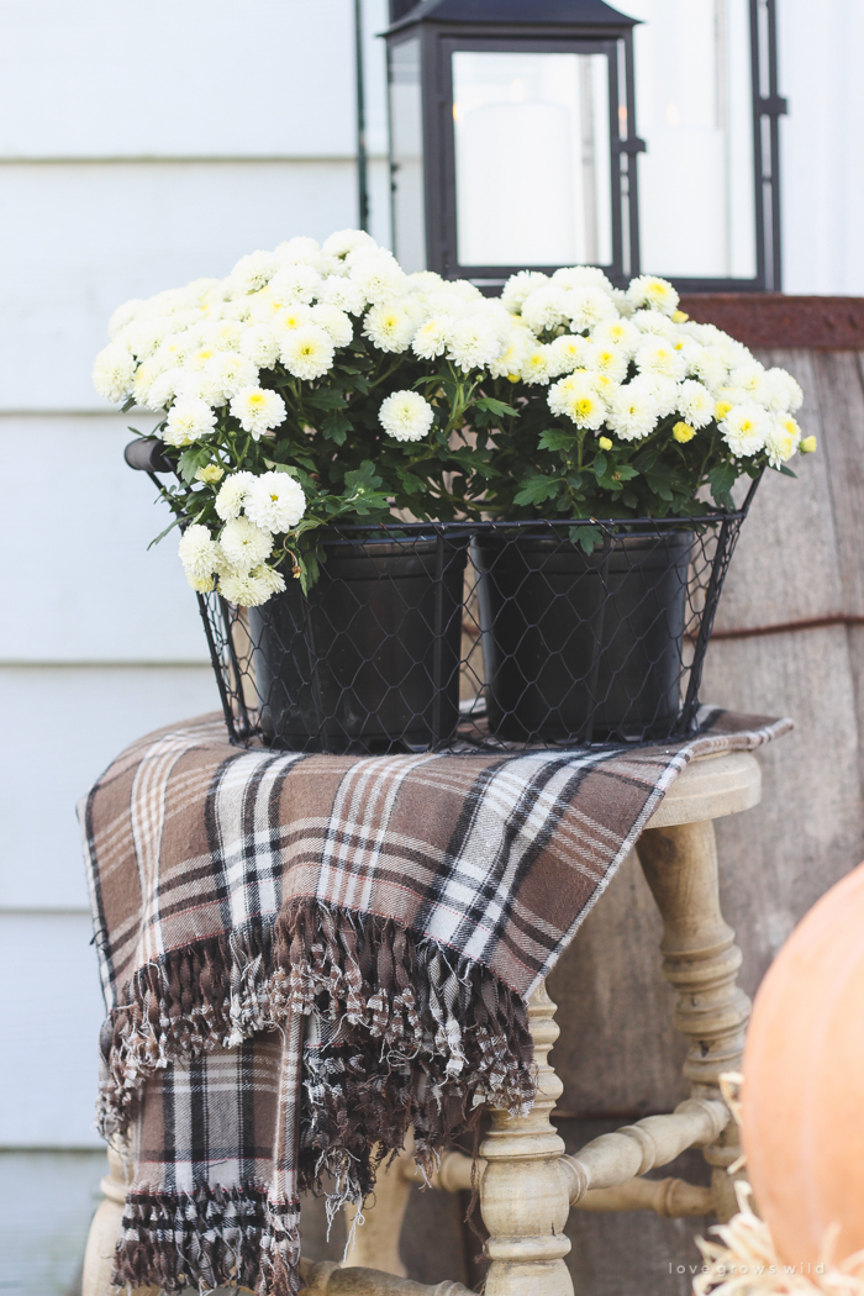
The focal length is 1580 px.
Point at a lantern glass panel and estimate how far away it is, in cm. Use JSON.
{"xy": [406, 156], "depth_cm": 139.5}
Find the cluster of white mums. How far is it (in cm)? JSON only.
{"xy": [430, 322], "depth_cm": 106.8}
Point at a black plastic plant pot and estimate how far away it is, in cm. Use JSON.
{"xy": [363, 648], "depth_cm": 109.3}
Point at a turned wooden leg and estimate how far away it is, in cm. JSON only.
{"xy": [700, 975], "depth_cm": 126.6}
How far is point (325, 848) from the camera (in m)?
1.008
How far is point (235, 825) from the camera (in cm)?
105.3
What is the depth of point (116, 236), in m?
1.509
